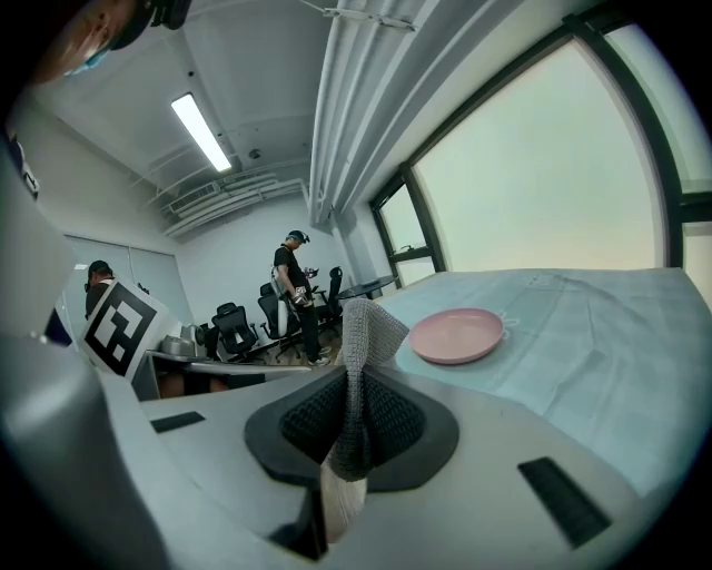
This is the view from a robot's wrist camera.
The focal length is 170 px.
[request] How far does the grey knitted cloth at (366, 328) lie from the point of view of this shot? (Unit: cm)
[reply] 11.2 cm
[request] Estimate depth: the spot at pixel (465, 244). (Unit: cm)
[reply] 124.7 cm
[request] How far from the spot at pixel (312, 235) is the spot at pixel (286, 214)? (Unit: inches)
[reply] 24.9 in
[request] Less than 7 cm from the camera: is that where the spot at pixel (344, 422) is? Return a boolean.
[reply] False
